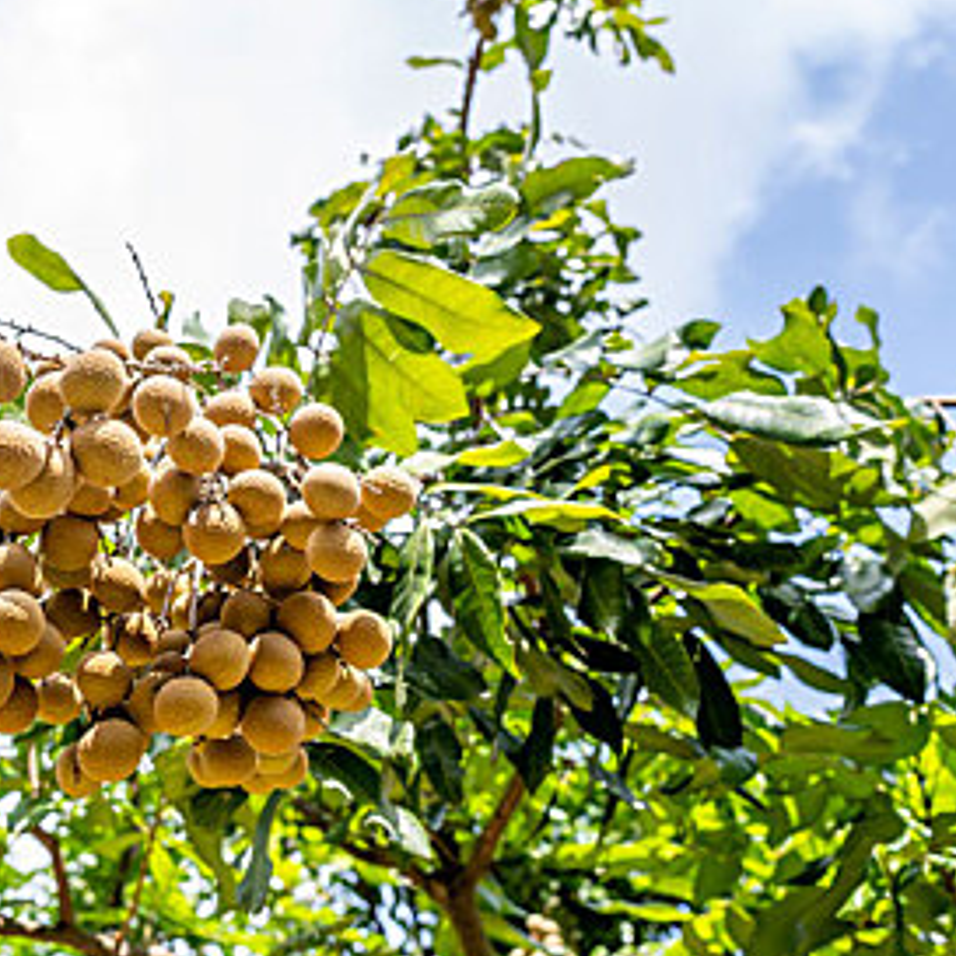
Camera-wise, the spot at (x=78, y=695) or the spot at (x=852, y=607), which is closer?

The spot at (x=78, y=695).

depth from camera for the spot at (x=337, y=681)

Approx. 60.3 centimetres.

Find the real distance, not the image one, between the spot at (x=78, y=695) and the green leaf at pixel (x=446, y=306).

Approx. 20.8 centimetres.

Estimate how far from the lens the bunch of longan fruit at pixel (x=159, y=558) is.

Approx. 64.5 centimetres.

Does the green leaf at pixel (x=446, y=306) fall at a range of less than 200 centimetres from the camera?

Yes.

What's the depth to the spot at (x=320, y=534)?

Approx. 60.8 centimetres.

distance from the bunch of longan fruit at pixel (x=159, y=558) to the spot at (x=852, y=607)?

Approx. 40.9 centimetres.

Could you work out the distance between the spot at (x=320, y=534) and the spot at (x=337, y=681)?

Approx. 5.1 centimetres.

